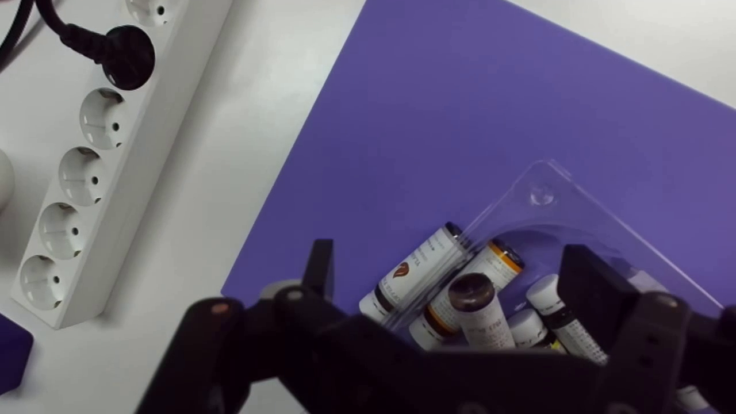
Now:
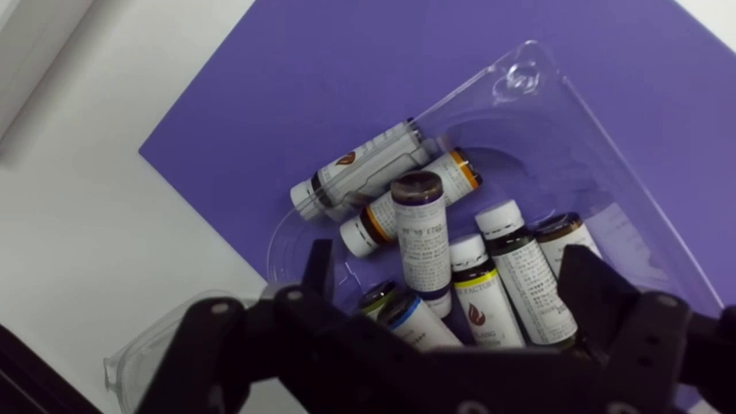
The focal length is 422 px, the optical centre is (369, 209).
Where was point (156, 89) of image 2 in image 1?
[224, 236]
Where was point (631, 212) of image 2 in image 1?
[668, 281]
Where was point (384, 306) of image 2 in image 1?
hidden
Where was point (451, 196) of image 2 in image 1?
[501, 284]
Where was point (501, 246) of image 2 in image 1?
[558, 320]
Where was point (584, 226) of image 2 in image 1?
hidden
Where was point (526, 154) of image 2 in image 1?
[558, 229]
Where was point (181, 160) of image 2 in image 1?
[257, 292]
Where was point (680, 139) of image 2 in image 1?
[696, 189]
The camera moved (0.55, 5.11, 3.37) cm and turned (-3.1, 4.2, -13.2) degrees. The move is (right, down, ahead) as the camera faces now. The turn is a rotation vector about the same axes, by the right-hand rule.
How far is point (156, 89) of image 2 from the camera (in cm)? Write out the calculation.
Same point in image 1: (224, 236)
Lens distortion: small
With the camera's turn undone = (224, 236) rotated by (3.1, -4.2, 13.2) degrees = (189, 175)
Shift in y = 175 − 89 = 86 px
Pixels from centre = 175 − 209 = -34 px
Depth = (focal length × move down − pixels from centre × move ahead) ÷ shift = (422 × 5.11 − (-34) × 3.37) ÷ 86 = (2156.42 − (-114.58)) ÷ 86 = 2271 ÷ 86 = 26.4 cm
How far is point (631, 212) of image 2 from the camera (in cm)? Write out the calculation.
Same point in image 1: (668, 281)
Lens distortion: small
With the camera's turn undone = (668, 281) rotated by (3.1, -4.2, 13.2) degrees = (601, 314)
Shift in y = 314 − 212 = 102 px
Pixels from centre = 314 − 209 = 105 px
Depth = (focal length × move down − pixels from centre × move ahead) ÷ shift = (422 × 5.11 − 105 × 3.37) ÷ 102 = (2156.42 − 353.85) ÷ 102 = 1802.57 ÷ 102 = 17.7 cm
